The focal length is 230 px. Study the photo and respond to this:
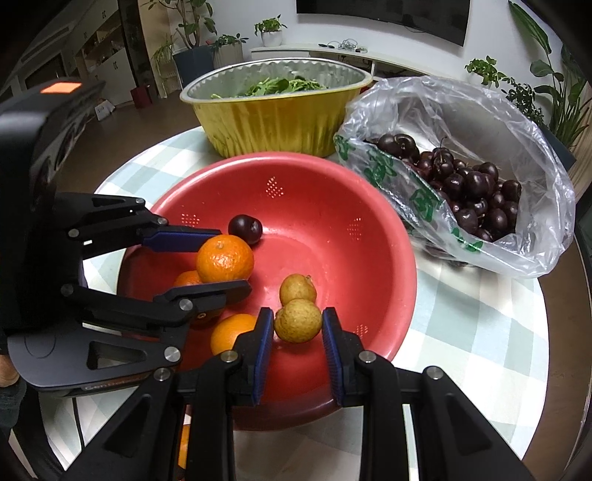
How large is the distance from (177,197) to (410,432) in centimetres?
26.1

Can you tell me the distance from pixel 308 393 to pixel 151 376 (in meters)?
0.070

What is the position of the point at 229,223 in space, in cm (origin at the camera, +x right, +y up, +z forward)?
(-5.7, 2.8, 18.4)

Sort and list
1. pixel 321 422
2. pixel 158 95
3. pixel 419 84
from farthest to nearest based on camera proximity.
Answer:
pixel 158 95 > pixel 419 84 > pixel 321 422

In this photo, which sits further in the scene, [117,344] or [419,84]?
[419,84]

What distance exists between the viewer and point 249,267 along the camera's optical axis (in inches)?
5.77

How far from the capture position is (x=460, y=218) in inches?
6.50

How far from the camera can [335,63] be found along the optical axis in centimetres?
26.0

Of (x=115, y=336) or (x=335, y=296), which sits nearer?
(x=115, y=336)

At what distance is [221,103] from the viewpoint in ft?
0.534

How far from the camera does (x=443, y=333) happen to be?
0.154 meters

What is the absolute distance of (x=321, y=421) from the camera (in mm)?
126

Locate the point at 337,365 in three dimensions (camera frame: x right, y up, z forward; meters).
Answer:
(0.015, -0.040, 0.075)

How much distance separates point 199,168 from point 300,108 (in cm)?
15.9

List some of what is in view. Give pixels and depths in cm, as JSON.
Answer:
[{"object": "yellow-brown longan", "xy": [298, 320], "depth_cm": 11.2}]

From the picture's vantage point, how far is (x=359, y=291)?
0.153 metres

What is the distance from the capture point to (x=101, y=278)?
0.184 m

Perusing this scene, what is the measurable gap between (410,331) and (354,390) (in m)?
0.118
